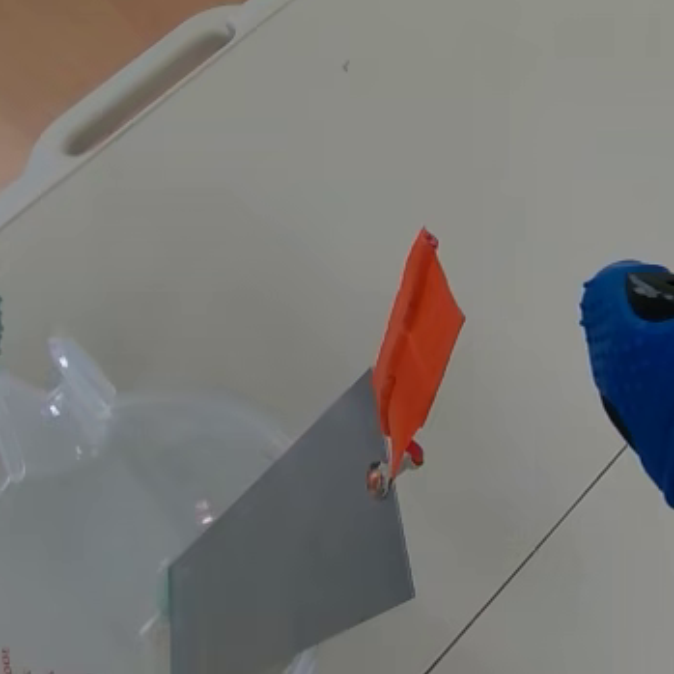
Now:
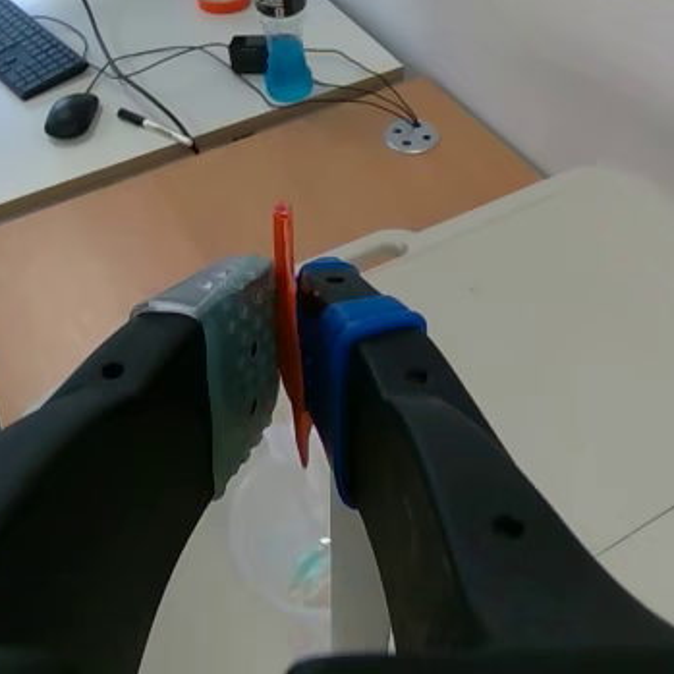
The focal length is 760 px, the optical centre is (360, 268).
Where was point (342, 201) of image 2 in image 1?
[178, 5]
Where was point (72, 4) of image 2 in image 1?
out of view
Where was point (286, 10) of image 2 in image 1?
out of view
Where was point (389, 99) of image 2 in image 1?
out of view
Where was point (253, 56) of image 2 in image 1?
out of view
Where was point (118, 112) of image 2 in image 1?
out of view
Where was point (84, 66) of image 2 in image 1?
out of view
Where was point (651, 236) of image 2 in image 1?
out of view
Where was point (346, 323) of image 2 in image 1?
on the gripper
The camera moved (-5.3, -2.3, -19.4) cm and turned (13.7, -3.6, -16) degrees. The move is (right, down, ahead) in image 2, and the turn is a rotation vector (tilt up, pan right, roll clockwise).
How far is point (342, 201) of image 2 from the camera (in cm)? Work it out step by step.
Match in image 1: (178, 5)
Lens distortion: small
Corrected for the turn = (178, 5) rotated by (-13.7, 3.6, 16) degrees = (286, 166)
Disparity in x = 286 - 342 = -56 px
Pixels from centre = 286 - 360 = -74 px
Depth = (focal length * move right - pixels from centre * move ahead) / disparity = (760 * (-5.3) - (-74) * (-19.4)) / (-56) = (-4028 - 1435.6) / (-56) = -5463.6 / (-56) = 97.6 cm
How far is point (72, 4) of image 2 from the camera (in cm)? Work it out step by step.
Match in image 1: out of view, so can't triangulate
Depth by eye ~ 131.6 cm
